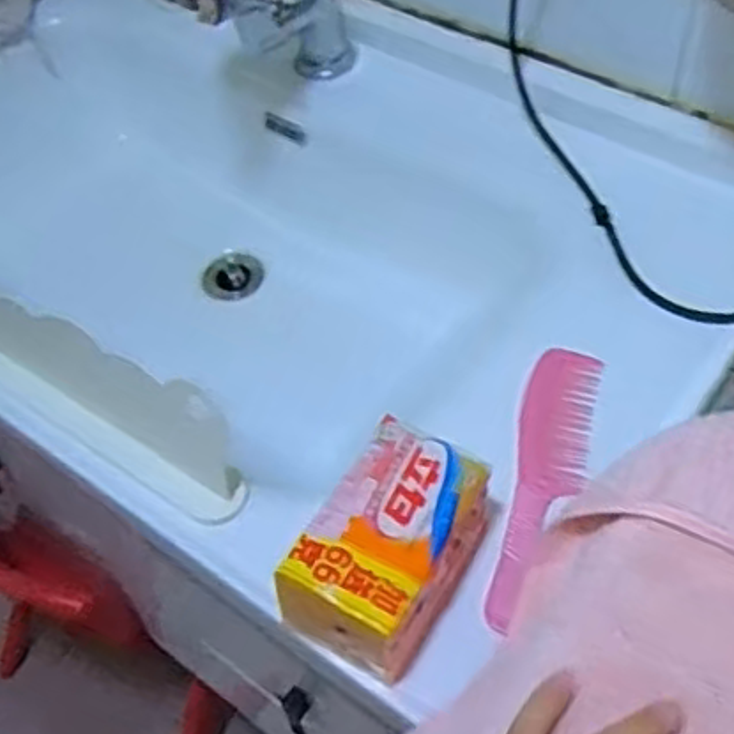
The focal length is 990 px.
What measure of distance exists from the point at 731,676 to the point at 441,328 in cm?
45.5

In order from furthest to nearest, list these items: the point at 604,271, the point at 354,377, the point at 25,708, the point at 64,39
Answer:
the point at 25,708
the point at 64,39
the point at 354,377
the point at 604,271

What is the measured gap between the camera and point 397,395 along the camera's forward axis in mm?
832

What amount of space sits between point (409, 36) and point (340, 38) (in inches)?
2.49

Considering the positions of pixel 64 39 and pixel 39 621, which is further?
pixel 39 621

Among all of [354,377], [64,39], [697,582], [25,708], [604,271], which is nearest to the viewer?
[697,582]

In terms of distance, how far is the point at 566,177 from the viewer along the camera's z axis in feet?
2.548

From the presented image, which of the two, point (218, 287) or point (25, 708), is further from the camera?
point (25, 708)

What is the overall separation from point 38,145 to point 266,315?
0.282m

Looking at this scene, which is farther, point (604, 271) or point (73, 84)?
point (73, 84)

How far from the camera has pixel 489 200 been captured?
2.657ft

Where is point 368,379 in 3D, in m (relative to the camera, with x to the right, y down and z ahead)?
(0.002, 0.011, 0.847)

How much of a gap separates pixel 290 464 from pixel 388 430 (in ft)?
0.984

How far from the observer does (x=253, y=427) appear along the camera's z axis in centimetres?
86.6

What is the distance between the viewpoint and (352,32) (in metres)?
0.849

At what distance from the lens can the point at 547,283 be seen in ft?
2.578

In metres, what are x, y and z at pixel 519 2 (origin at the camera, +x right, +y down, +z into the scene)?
(0.119, -0.285, 0.761)

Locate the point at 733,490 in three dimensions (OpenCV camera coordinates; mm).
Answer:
(166, 56, 446)

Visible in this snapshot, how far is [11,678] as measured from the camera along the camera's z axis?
137.4 centimetres

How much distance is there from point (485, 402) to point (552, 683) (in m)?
0.402

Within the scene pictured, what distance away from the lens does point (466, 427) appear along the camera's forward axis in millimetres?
798

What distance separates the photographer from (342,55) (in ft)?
2.823

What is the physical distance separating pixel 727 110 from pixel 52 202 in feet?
2.004
